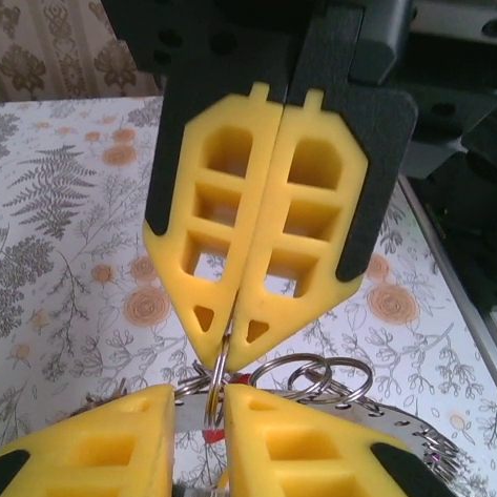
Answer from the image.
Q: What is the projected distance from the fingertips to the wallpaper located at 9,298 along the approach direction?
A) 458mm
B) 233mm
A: B) 233mm
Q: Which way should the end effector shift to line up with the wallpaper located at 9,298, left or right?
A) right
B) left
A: B) left
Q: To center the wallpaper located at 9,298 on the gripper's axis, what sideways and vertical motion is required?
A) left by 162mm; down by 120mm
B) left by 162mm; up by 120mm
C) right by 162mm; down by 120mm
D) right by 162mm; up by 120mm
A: A) left by 162mm; down by 120mm
